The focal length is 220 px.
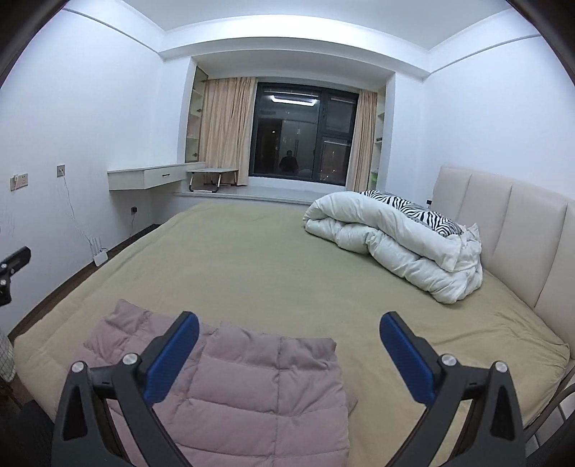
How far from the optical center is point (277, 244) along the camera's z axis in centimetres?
104.7

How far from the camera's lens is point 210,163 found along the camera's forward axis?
291.5 cm

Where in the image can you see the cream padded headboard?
[503, 223]

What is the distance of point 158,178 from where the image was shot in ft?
5.854

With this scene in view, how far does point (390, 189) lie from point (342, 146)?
44.72 inches

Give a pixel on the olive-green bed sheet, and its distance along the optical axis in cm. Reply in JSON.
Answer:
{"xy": [273, 266], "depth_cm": 83.7}

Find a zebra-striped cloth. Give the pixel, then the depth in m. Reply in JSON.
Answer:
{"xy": [421, 210], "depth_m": 0.931}

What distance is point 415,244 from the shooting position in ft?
2.589

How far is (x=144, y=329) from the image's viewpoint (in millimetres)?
356

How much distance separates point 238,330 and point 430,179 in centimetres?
262.2

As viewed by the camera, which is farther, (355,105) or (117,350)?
(355,105)

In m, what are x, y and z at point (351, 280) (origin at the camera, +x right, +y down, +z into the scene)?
(0.237, 0.116, 0.804)

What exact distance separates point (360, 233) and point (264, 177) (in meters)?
2.527

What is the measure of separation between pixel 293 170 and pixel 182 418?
11.086ft

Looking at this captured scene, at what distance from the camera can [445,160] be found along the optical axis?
5.898 ft

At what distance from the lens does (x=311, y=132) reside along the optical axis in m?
2.988

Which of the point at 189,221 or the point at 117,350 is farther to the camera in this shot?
the point at 189,221

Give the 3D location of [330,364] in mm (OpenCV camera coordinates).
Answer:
(73, 197, 339)

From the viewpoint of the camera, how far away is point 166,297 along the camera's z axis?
0.551m

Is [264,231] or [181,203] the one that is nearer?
[264,231]
